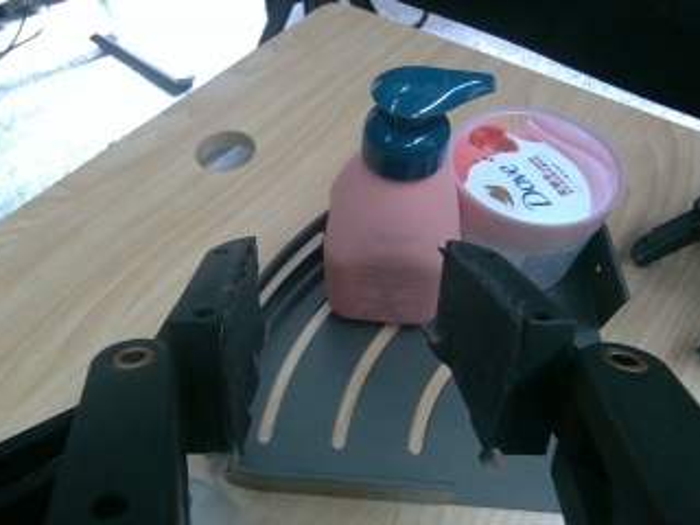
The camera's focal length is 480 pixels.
<question>Camera-to-rack at [357, 416] range, in centimeters? Number only.</question>
<answer>26.2</answer>
<question>Depth to pixel [558, 403], please. Answer in centimeters. Number only.</question>
<answer>7.9</answer>
<question>Estimate the distance between the camera and pixel [318, 300]. Answer in centimeters. Number only.</question>
<answer>30.4</answer>
<question>I'd like to know the distance between pixel [265, 473] and pixel [324, 119]. Answer in centimeters. Number only.</question>
<answer>29.1</answer>
<question>Would you say pixel [324, 119] sits under 20 centimeters away from the camera? Answer yes or no.</question>
<answer>no</answer>
<question>Not the pixel distance, the real one: how far is pixel [66, 219] from the rack at [357, 416], in centimeters? Number only.</question>
<answer>26.0</answer>
<question>how far away is pixel [265, 473] from the camera in this shot
Answer in centimeters. Number only.</question>
<answer>22.7</answer>
